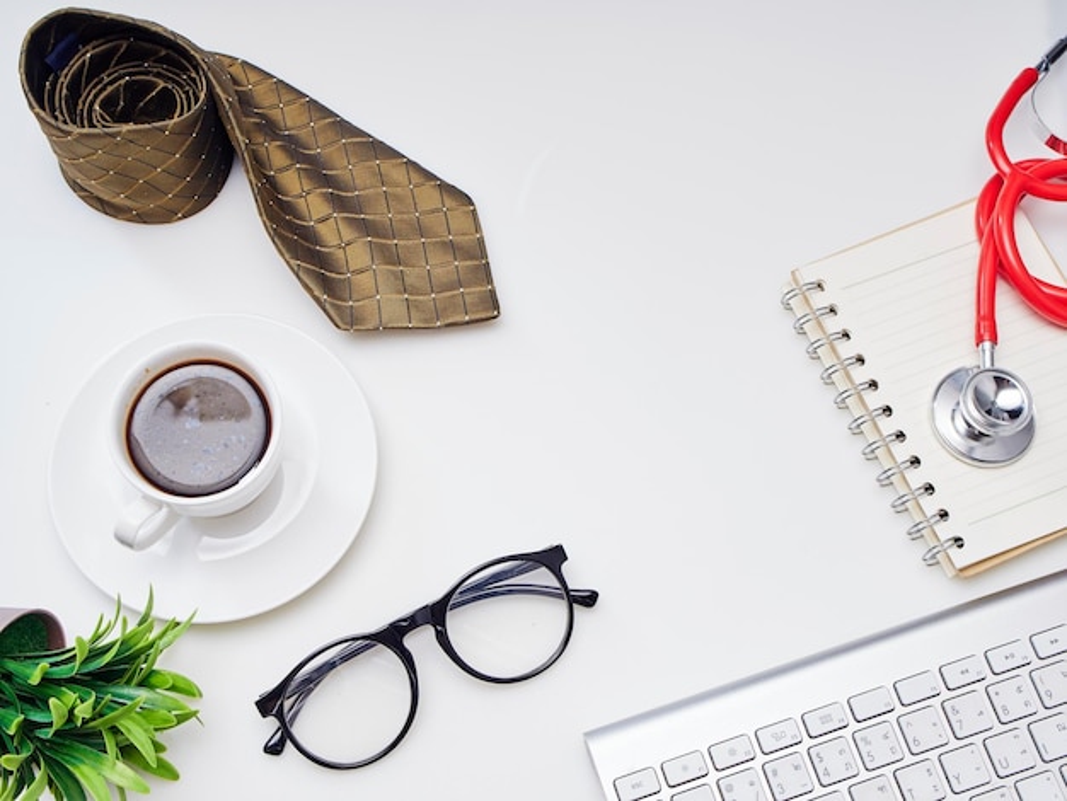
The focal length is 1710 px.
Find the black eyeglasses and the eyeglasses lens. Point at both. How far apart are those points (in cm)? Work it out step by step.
Black eyeglasses: pixel (382, 668), depth ≈ 66.0 cm
Eyeglasses lens: pixel (508, 619), depth ≈ 67.0 cm
Offset across the image ≈ 5.2 cm
Depth offset = 67.0 - 66.0 = 1.0 cm
Straight-line distance = sqrt(offset across the image^2 + depth offset^2) = sqrt(5.2^2 + 1.0^2) = 5.3 cm
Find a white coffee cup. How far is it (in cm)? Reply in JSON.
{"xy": [193, 437], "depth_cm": 63.4}
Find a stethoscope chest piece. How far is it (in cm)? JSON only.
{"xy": [984, 414], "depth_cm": 67.9}
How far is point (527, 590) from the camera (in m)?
0.670
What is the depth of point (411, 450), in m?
0.683
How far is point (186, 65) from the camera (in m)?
0.686
